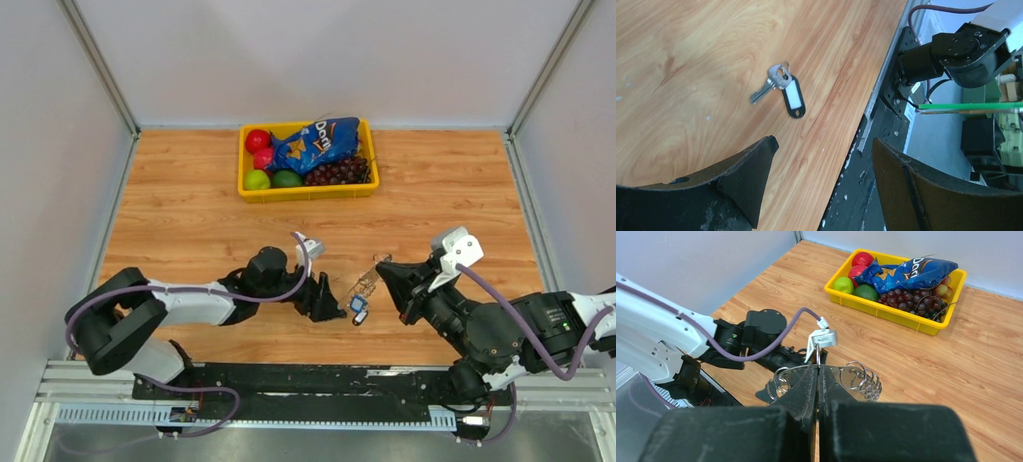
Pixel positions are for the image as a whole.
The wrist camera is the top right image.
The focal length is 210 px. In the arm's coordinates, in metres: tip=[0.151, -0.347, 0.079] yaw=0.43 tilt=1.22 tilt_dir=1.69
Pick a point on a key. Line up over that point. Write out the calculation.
Key: at (769, 85)
Where the gripper would land: (773, 147)
Offset right in the image: about -0.010 m
Offset up in the image: about 0.060 m
Image right, in the arm's axes = (cos(yaw), sin(yaw)) = (cos(0.43), sin(0.43)) = (0.909, 0.417)
Image up, in the arm's axes = (-sin(yaw), cos(yaw)) = (-0.417, 0.909)
Move = offset right * image right + offset up * image up = -0.010 * (0.909, 0.417) + 0.060 * (-0.417, 0.909) = (-0.034, 0.050) m
Goal = tip + move = (0.151, -0.347) + (-0.034, 0.050) = (0.117, -0.297) m
Distance to move = sqrt((-0.034)^2 + 0.050^2) = 0.060 m
Lined up before moving (within 0.02 m)? 0.060 >= 0.02, so no
